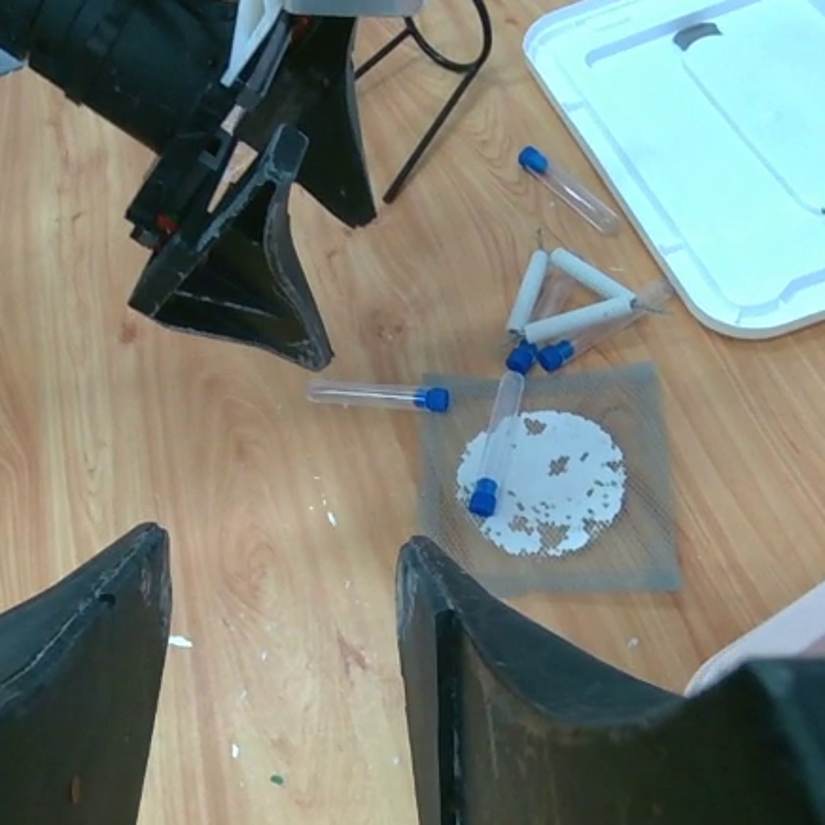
[request] Which way should a virtual pan shift the view, right or left, so that the white disc drifts toward the edge?
[reply] left
[request] To grab the white disc, should the gripper move toward the right or left side of the image?
[reply] right
